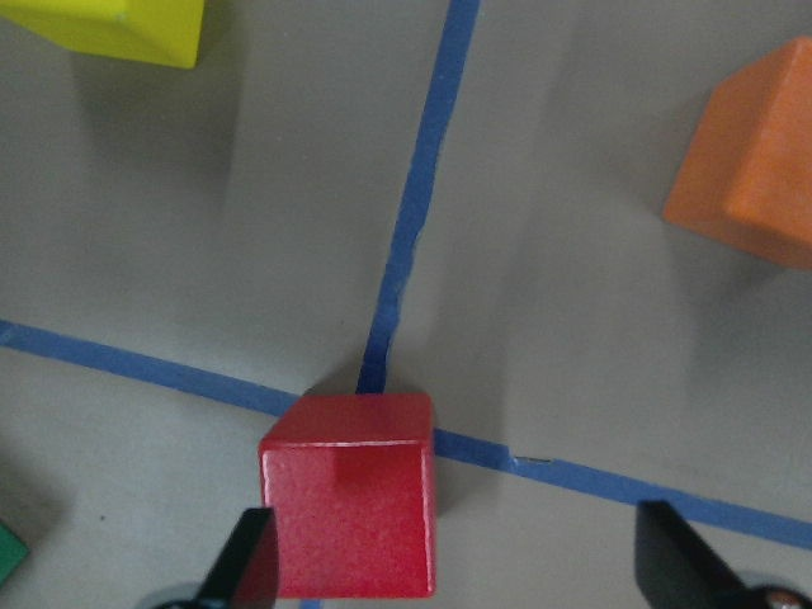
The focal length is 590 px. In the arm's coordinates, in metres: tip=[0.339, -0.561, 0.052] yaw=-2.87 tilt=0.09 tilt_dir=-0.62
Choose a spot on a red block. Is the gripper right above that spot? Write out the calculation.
Red block: pixel (349, 509)
Where the gripper would land: (450, 456)
Offset right in the image ≈ -0.029 m
Offset up in the image ≈ 0.000 m
Image right, in the arm's axes = (cos(yaw), sin(yaw)) = (cos(-2.87), sin(-2.87)) = (-0.963, -0.268)
Image up, in the arm's axes = (-sin(yaw), cos(yaw)) = (0.268, -0.963)
Move = offset right · image right + offset up · image up = -0.029 · (-0.963, -0.268) + 0.000 · (0.268, -0.963) = (0.028, 0.008) m
New position = tip + move = (0.339, -0.561) + (0.028, 0.008) = (0.367, -0.553) m
Distance to move = √(0.028² + 0.008²) = 0.029 m
Lined up (within 0.02 m)? 0.029 ≥ 0.02, so no
